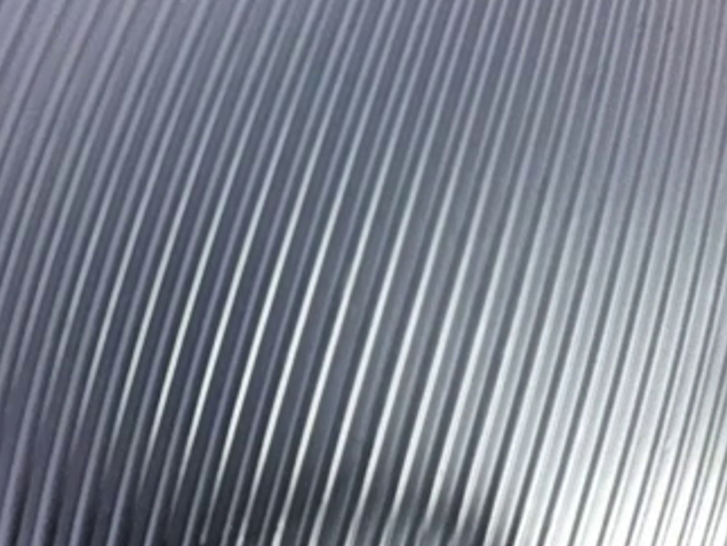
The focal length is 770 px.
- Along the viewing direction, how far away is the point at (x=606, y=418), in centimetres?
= 15.2
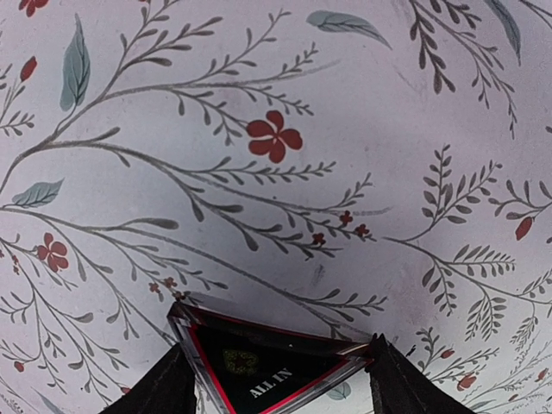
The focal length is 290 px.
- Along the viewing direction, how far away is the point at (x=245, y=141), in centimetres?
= 7.8
